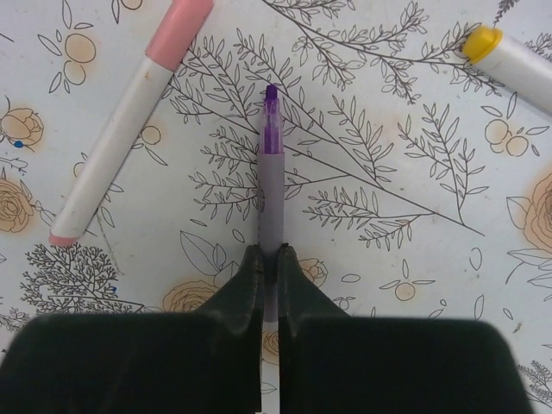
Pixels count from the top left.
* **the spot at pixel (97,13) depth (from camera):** 5.2 in
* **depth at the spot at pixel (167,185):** 5.8 in
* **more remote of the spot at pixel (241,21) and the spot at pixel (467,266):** The spot at pixel (467,266)
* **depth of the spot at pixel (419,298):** 6.1 in
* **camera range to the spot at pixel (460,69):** 5.0 in
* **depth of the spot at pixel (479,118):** 5.2 in
